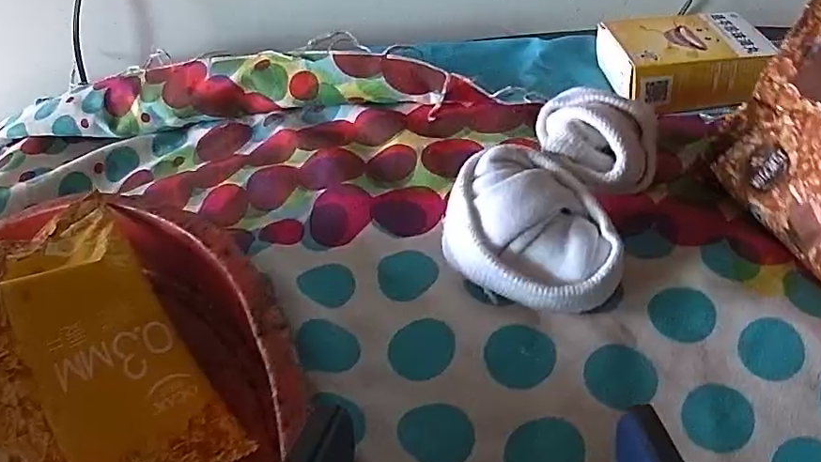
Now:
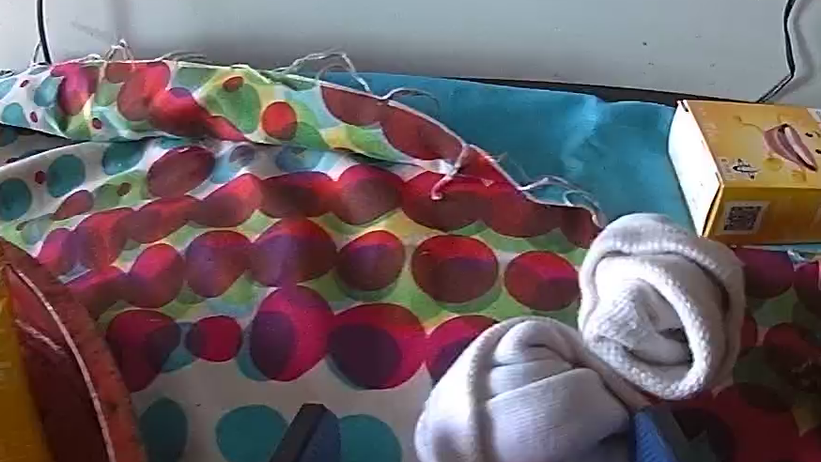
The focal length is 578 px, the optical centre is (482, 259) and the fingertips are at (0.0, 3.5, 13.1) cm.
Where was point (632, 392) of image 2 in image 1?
[574, 180]
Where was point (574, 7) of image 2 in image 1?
out of view
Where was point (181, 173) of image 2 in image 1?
[226, 141]
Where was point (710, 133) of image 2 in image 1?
[622, 38]
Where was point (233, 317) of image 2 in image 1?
[293, 218]
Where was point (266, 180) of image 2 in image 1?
[299, 131]
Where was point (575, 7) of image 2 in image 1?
out of view
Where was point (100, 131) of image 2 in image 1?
[148, 124]
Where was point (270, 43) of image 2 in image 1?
[278, 39]
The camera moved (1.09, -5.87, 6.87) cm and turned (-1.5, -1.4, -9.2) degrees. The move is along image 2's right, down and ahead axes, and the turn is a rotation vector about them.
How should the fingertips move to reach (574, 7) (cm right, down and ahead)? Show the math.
Same point in image 1: out of view, so can't triangulate
Estimated depth ≈ 24.9 cm
Right of the camera ≈ 4.3 cm
Down from the camera ≈ -11.8 cm
Offset = (right, down, depth) − fingertips = (4.3, -11.8, 24.9) − (0.0, 3.5, 13.1) = (4.3, -15.3, 11.8) cm
If I closed now, would that point be between the fingertips? no
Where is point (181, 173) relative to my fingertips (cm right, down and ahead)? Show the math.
Same point in image 1: (226, 141)
Lens distortion: too large to triangulate
Estimated depth ≈ 23.6 cm
Right of the camera ≈ -13.7 cm
Down from the camera ≈ -3.9 cm
Offset = (right, down, depth) − fingertips = (-13.7, -3.9, 23.6) − (0.0, 3.5, 13.1) = (-13.7, -7.4, 10.5) cm
If I closed now, would that point be between the fingertips? no
